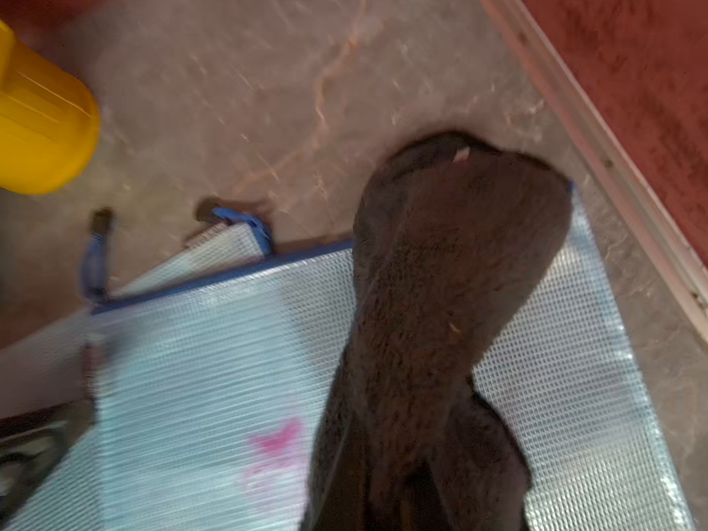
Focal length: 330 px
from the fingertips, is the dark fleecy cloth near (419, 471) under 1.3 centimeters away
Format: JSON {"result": false}
